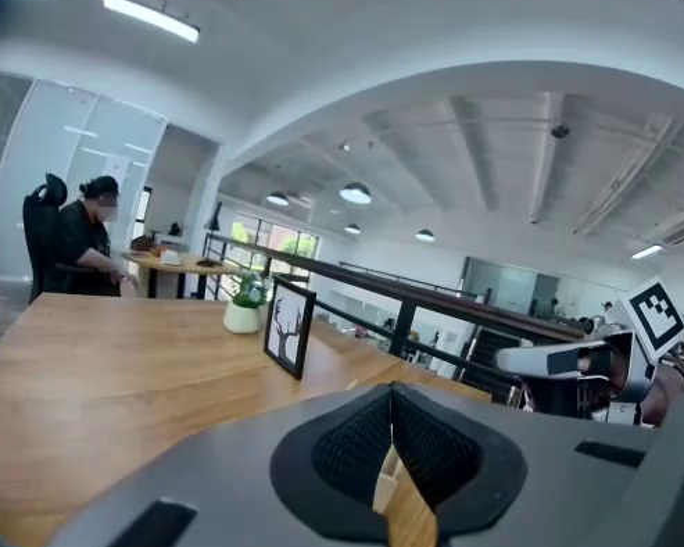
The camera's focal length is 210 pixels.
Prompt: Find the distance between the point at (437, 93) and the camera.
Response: 3.2 ft

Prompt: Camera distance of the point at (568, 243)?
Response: 11.7 ft

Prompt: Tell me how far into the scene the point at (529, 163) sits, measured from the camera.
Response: 9.2 ft

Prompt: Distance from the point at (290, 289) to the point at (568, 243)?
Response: 22.2 ft

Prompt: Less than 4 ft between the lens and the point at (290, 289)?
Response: Yes

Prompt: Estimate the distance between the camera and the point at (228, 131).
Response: 9.9 ft

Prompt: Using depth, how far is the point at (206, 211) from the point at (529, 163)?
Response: 19.0 ft

